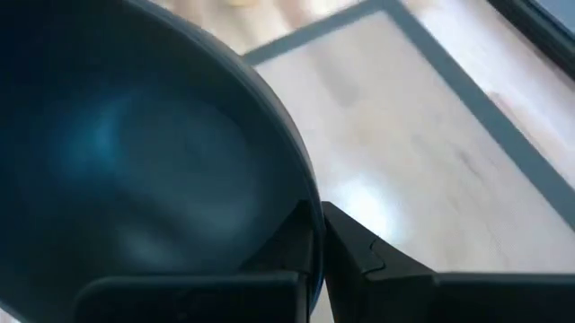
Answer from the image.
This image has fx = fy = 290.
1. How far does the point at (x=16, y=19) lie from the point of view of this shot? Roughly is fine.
The depth is 99mm.
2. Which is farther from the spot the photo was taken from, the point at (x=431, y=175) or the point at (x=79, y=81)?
The farther one is the point at (x=431, y=175).
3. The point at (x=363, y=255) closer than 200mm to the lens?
Yes
